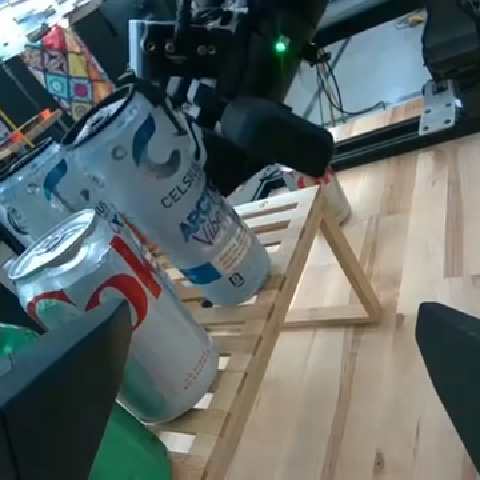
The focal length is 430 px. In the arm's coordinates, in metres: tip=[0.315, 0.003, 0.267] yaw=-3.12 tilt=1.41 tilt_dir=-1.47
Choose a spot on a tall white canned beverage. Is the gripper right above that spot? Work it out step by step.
Tall white canned beverage: at (172, 187)
Going straight down, the gripper lands: below the picture
Gap right in the picture ≈ -0.051 m
Gap up in the picture ≈ 0.141 m
Picture right, in the arm's axes = (cos(yaw), sin(yaw)) = (cos(-3.12), sin(-3.12)) = (-1.000, -0.022)
Picture up, in the arm's axes = (-sin(yaw), cos(yaw)) = (0.022, -1.000)
Move = gap right × picture right + gap up × picture up = -0.051 × (-1.000, -0.022) + 0.141 × (0.022, -1.000) = (0.054, -0.140) m
Target = tip + move = (0.315, 0.003) + (0.054, -0.140) = (0.369, -0.137) m
Length of the move = √(0.054² + (-0.140)²) = 0.150 m
Lined up (within 0.02 m)? 0.150 ≥ 0.02, so no
